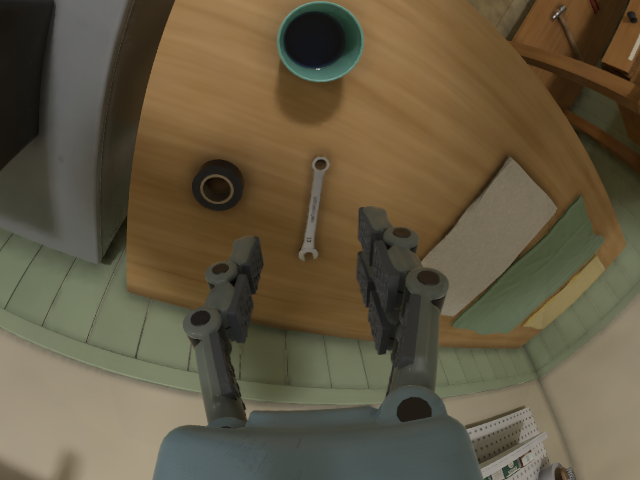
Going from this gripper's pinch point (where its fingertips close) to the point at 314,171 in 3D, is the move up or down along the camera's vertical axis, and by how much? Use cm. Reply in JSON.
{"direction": "up", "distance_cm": 9.0}

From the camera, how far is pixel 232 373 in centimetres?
8.4

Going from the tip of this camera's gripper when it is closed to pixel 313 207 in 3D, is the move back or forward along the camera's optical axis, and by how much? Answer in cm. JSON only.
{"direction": "forward", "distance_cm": 23.0}

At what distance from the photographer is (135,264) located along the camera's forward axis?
407 mm

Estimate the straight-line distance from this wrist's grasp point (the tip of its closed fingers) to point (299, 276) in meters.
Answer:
0.328

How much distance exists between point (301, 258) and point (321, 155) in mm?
168

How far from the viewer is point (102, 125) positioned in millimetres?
275

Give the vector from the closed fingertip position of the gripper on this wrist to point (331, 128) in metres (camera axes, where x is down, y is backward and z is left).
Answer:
(-0.135, -0.168, -0.018)

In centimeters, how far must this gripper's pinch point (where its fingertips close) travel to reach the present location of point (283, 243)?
27.7

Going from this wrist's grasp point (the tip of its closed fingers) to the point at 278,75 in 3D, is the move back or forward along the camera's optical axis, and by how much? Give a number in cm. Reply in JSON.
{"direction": "forward", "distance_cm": 12.1}

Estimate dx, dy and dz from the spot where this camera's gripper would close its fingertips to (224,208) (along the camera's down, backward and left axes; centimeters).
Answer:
(-4.7, -19.8, 11.3)

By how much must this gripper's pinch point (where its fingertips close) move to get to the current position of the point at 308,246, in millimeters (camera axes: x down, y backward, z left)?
(1, -275, 11)

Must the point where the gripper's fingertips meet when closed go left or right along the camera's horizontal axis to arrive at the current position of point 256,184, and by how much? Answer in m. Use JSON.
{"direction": "left", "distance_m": 0.074}

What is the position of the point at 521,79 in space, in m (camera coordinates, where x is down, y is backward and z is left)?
(-0.215, -0.280, -0.270)

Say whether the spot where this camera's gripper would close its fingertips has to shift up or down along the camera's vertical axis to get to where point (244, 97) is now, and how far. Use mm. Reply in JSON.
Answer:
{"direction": "up", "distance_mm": 160}

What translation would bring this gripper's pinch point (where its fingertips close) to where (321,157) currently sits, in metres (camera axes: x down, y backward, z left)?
(-0.104, -0.181, -0.007)

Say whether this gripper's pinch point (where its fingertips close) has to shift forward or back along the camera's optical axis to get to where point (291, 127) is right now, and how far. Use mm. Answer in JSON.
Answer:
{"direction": "forward", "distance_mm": 162}

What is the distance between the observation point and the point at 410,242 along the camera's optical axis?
0.110m
